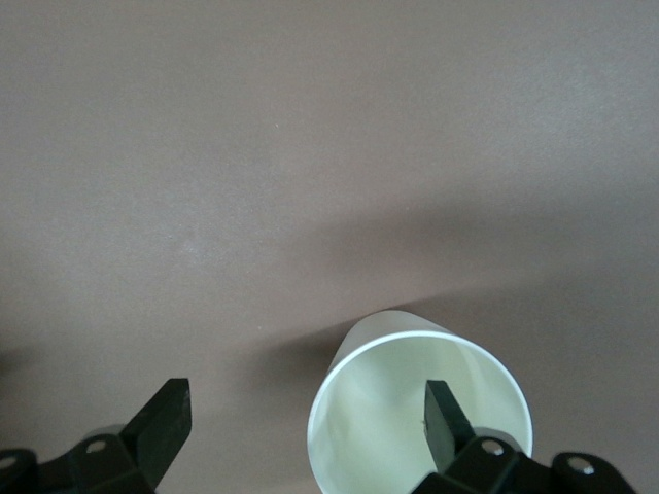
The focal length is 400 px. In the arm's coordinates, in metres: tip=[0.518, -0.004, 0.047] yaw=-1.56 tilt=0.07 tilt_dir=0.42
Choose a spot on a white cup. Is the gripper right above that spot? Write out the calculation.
White cup: pixel (367, 445)
Going straight down, the gripper lands at: (307, 402)
Gap right in the picture ≈ 0.026 m
Gap up in the picture ≈ -0.029 m
Picture right, in the arm's axes = (cos(yaw), sin(yaw)) = (cos(-1.56), sin(-1.56)) = (0.011, -1.000)
Picture up, in the arm's axes = (-sin(yaw), cos(yaw)) = (1.000, 0.011)
Move = gap right × picture right + gap up × picture up = 0.026 × (0.011, -1.000) + (-0.029) × (1.000, 0.011) = (-0.029, -0.026) m
Target = tip + move = (0.518, -0.004) + (-0.029, -0.026) = (0.489, -0.030) m
Length of the move = √((-0.029)² + (-0.026)²) = 0.039 m
Lined up (within 0.02 m)? 0.039 ≥ 0.02, so no
